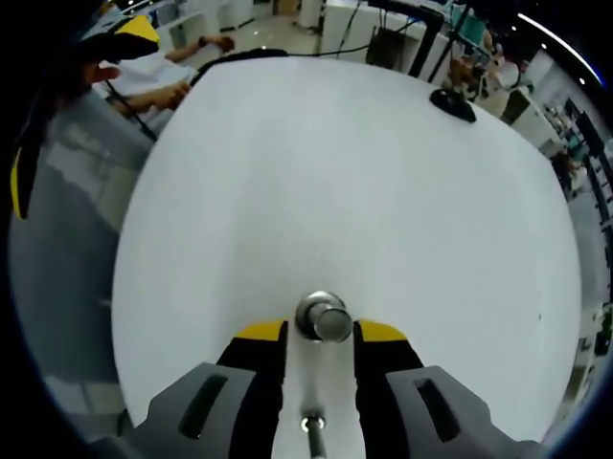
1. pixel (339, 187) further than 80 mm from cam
yep
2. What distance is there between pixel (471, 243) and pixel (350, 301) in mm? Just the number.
150
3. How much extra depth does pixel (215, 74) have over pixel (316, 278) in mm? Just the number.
96
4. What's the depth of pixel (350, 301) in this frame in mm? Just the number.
147
